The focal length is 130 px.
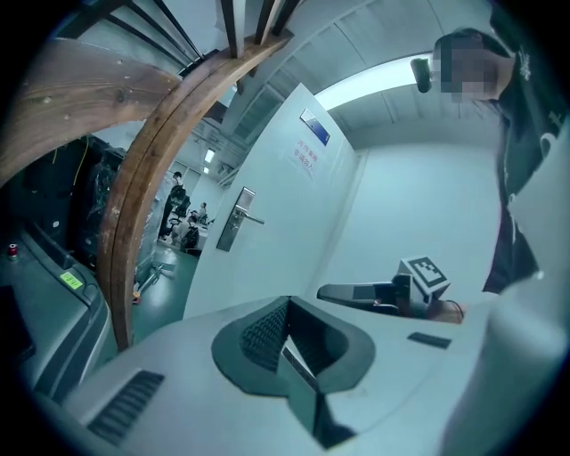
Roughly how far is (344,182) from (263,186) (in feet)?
2.415

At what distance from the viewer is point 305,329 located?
8.3cm

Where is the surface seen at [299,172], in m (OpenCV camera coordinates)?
(0.082, -0.343, 0.777)

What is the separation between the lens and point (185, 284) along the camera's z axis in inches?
55.02

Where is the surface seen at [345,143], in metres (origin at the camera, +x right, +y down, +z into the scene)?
(0.496, -0.716, 0.970)

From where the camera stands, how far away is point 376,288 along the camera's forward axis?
146 millimetres

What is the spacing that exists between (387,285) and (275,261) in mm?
718

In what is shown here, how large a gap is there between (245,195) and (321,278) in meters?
0.850

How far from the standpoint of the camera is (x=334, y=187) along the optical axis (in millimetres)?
989

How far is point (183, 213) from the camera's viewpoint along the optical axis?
4.082 m

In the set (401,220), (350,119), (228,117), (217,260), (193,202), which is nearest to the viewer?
(217,260)

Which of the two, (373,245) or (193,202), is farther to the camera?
(193,202)

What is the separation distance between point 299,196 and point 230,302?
2.508 feet

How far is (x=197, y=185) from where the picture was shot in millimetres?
4129

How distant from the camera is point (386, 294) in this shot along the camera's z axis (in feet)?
0.455

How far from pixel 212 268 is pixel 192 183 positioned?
199.86 inches

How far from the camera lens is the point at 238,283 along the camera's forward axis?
704 millimetres

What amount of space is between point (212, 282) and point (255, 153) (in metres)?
0.692

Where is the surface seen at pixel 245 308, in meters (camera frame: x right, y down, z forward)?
(-0.028, 0.054, 0.081)

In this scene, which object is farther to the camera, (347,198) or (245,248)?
(347,198)

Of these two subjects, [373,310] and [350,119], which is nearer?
[373,310]

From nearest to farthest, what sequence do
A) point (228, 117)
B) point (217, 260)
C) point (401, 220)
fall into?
point (217, 260) < point (401, 220) < point (228, 117)

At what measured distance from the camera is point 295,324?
94 mm
